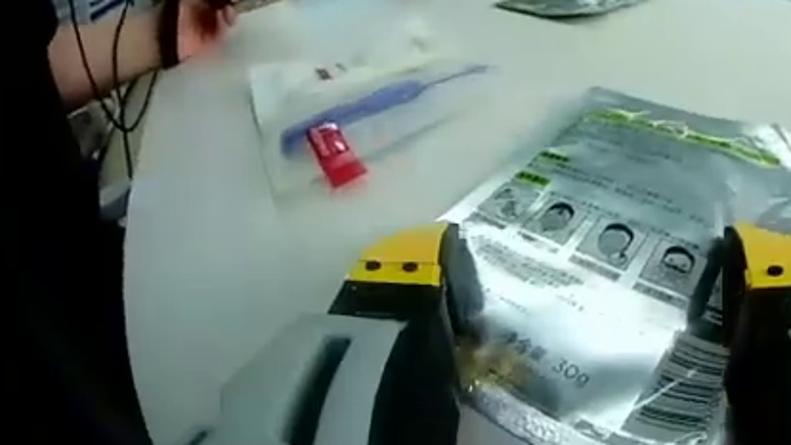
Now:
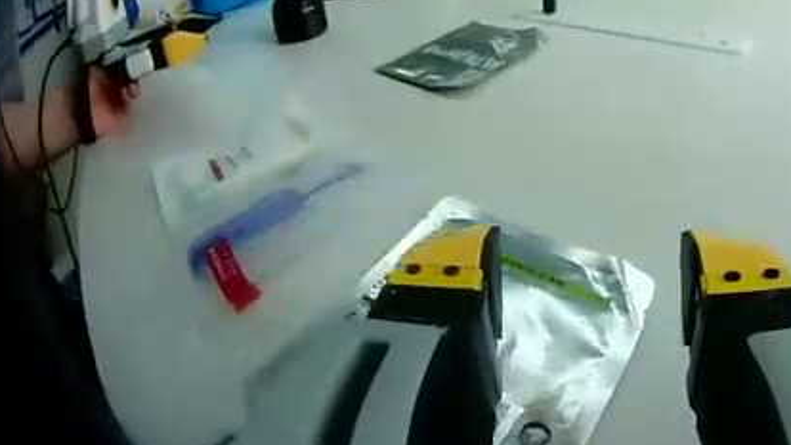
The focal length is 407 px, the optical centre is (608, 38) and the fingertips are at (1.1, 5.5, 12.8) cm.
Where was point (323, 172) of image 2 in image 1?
[449, 69]
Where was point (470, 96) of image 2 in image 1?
[593, 25]
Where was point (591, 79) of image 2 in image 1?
[709, 17]
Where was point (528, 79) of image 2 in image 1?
[646, 16]
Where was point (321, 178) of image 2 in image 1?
[448, 72]
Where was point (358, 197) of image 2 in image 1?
[486, 89]
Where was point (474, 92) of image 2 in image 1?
[596, 22]
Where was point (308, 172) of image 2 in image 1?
[431, 70]
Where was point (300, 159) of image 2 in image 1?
[419, 64]
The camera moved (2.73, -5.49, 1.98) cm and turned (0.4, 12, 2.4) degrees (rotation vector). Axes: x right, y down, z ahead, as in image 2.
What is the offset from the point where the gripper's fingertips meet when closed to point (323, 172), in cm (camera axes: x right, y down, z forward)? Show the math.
Match in image 1: (449, 69)
Lens distortion: too large to triangulate
Depth ~ 19.4 cm
Right of the camera ~ -17.5 cm
Down from the camera ~ 8.3 cm
From the fingertips = (right, down, depth) - fingertips = (-17.5, 8.3, 19.4) - (1.1, 5.5, 12.8) = (-18.6, 2.8, 6.6) cm
Would closing now pinch that exact spot? no
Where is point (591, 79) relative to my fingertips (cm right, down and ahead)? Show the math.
Match in image 1: (709, 17)
Lens distortion: small
With the camera's turn undone = (709, 17) rotated by (-0.4, -12, -2.4) degrees = (621, 18)
Disparity in y = 18 - 79 = -61 px
Pixels from centre = 18 - 38 = -20 px
Depth = (focal length * move down - pixels from centre * move ahead) / disparity = (407 * (-5.49) - (-20) * 1.98) / (-61) = (-2234.43 - (-39.6)) / (-61) = -2194.83 / (-61) = 36.0 cm
Right of the camera = (x - centre x) * depth / focal length = (591 - 608) * 36.0 / 407 = -1.5 cm
Down from the camera = (y - centre y) * depth / focal length = (79 - 38) * 36.0 / 407 = 3.6 cm
From the fingertips = (right, down, depth) - fingertips = (-1.5, 3.6, 36.0) - (1.1, 5.5, 12.8) = (-2.6, -1.9, 23.2) cm
Would closing now pinch that exact spot? no
